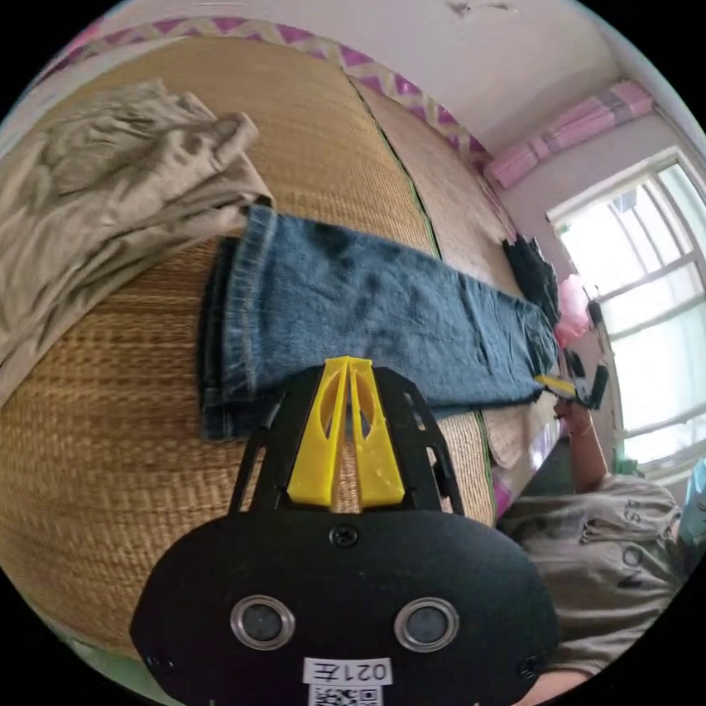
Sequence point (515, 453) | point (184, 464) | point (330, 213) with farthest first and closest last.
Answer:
point (515, 453), point (330, 213), point (184, 464)

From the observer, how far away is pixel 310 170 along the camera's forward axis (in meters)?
0.347

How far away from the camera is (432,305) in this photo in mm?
395

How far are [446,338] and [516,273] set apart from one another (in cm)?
97.0

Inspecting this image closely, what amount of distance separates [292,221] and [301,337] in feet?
0.522

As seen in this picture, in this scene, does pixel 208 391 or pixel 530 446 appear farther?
pixel 530 446

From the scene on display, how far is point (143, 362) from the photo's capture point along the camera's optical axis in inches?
6.49

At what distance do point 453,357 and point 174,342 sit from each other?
1.357 feet

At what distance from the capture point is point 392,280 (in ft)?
1.154

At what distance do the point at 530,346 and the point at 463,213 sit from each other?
0.599m

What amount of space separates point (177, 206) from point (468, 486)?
613 millimetres

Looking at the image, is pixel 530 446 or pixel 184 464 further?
pixel 530 446

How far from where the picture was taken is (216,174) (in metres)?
0.206

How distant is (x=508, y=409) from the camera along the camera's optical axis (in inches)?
21.30

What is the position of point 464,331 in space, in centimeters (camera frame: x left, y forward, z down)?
(-23.0, 45.0, -4.5)

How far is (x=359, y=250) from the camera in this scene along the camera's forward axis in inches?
12.73

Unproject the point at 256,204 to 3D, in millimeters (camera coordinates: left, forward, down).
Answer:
(122, 248, -190)

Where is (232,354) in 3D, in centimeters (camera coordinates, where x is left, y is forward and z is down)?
(11.0, 19.6, 0.1)

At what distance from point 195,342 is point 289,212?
0.722 feet

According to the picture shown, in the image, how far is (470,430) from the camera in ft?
1.355

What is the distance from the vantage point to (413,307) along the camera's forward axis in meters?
0.365

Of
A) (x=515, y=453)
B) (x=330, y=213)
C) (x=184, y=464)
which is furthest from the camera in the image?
(x=515, y=453)

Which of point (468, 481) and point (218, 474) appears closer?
point (218, 474)
